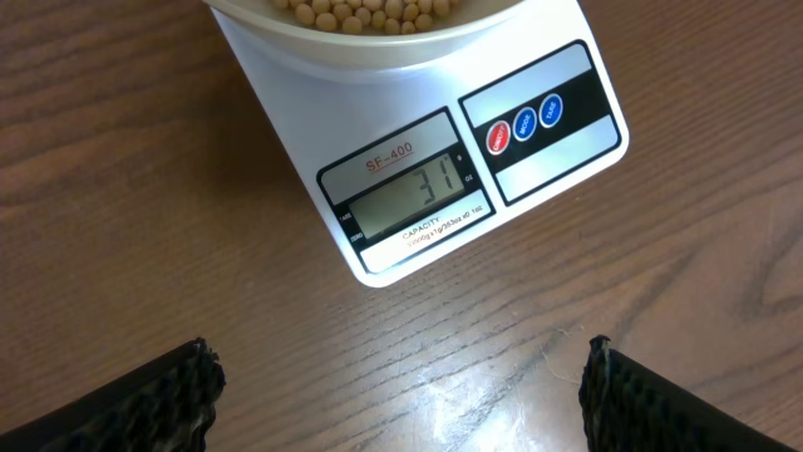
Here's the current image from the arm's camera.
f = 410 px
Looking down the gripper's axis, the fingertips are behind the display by 11 centimetres.
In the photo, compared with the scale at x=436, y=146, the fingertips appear lower.
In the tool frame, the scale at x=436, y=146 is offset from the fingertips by 2 centimetres to the right, 2 centimetres up and 12 centimetres forward.
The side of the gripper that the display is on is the right.
